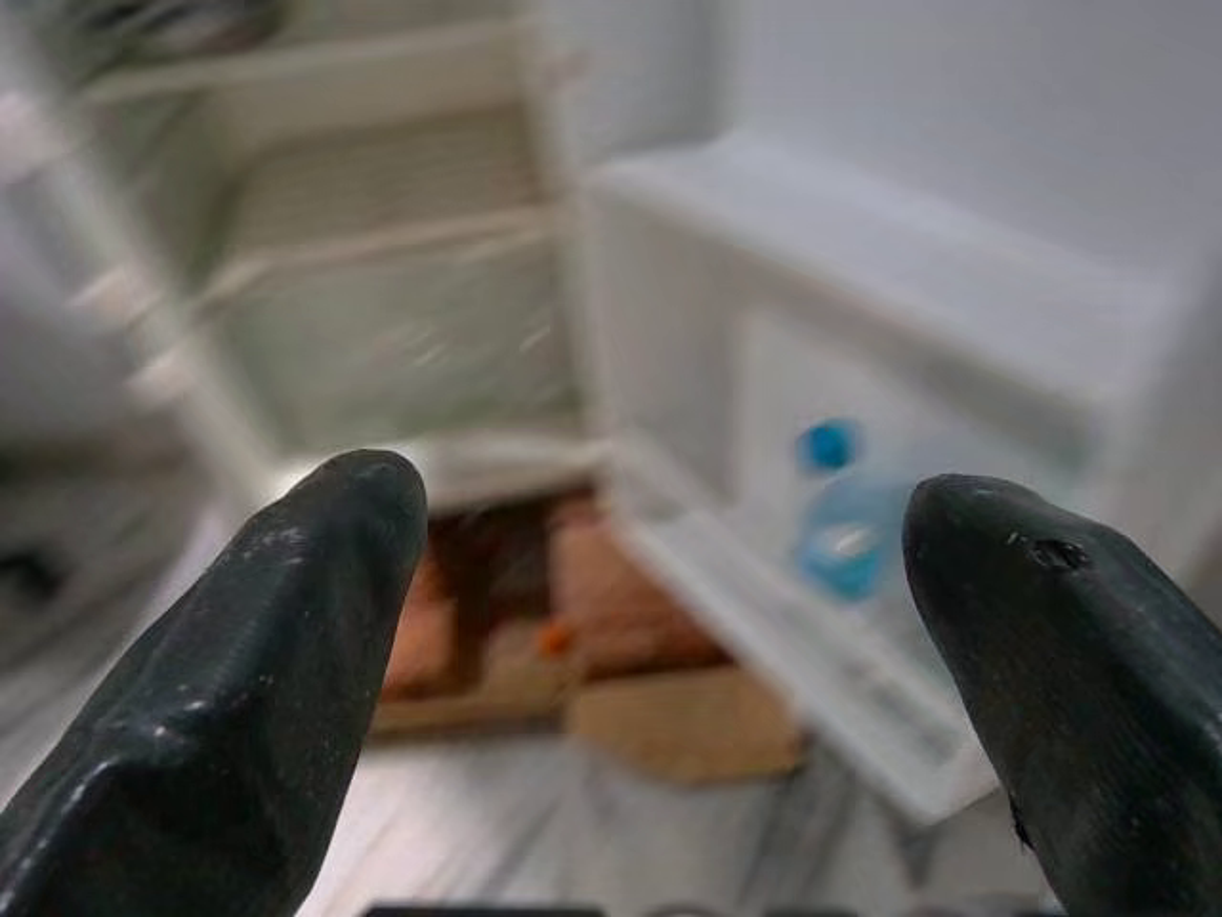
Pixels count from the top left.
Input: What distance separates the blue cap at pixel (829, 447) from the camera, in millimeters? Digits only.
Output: 448
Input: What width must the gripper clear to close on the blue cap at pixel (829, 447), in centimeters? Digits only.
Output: 3.4
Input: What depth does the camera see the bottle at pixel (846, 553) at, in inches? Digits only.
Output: 18.7
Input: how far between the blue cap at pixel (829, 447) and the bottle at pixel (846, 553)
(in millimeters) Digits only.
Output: 72
